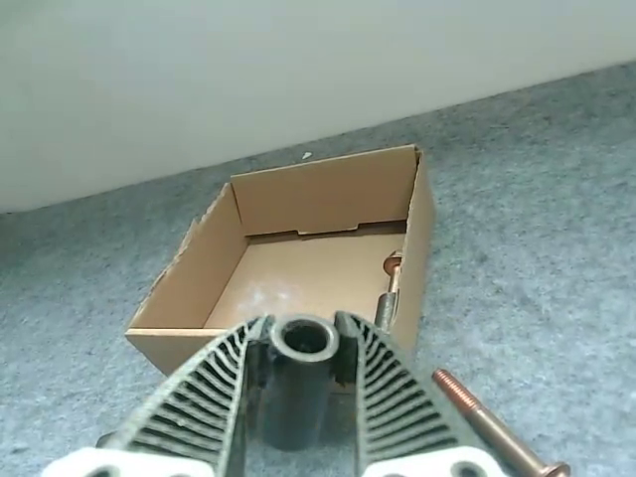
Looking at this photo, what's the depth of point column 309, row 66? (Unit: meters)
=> About 0.43 meters
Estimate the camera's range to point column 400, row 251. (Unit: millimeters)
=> About 271 millimeters
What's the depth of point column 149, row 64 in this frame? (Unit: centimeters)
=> About 46 centimeters
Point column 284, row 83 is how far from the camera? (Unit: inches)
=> About 18 inches
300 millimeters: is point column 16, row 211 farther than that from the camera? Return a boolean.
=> True
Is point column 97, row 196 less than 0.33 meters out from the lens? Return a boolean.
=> False
